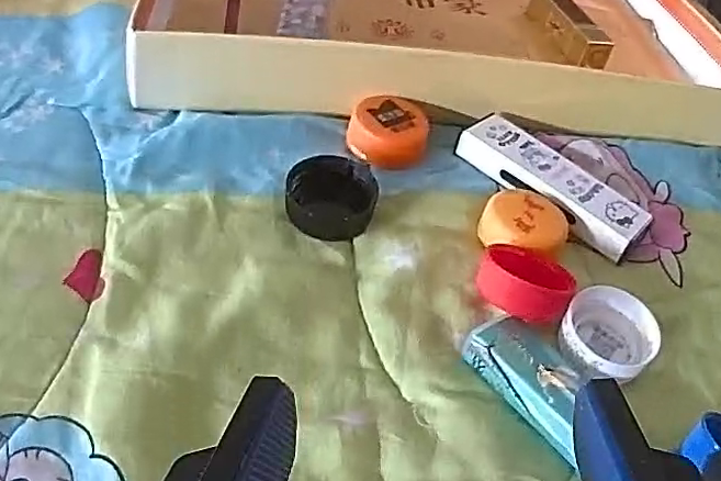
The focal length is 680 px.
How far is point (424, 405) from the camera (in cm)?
17.8
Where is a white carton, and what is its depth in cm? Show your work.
Pixel: (558, 185)
Edge pixels: (467, 129), (638, 241)
Size in pixels = √((638 - 467)² + (241 - 129)²) = 204 px
Physical size ≈ 7.8 cm
Depth = focal length × physical size / size in pixels = 680 × 7.8 / 204 = 26.0 cm
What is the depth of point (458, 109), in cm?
27.5
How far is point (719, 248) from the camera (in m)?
0.260
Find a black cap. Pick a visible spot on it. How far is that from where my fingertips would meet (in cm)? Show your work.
Where the fingertips would meet: at (438, 393), depth ≈ 13.1 cm
Black cap: at (333, 198), depth ≈ 22.1 cm
Ahead = object depth - fingertip depth = 22.1 - 13.1 = 9.0 cm
Right of the fingertips ≈ -3.5 cm
Down from the fingertips ≈ -4.1 cm
Straight-line distance = √(ahead² + right² + down²) = √(9.0² + (-3.5)² + (-4.1)²) = 10.5 cm
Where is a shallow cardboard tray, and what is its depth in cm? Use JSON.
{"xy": [431, 91], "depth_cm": 26.7}
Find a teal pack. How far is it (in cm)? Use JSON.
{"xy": [525, 382], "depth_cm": 17.9}
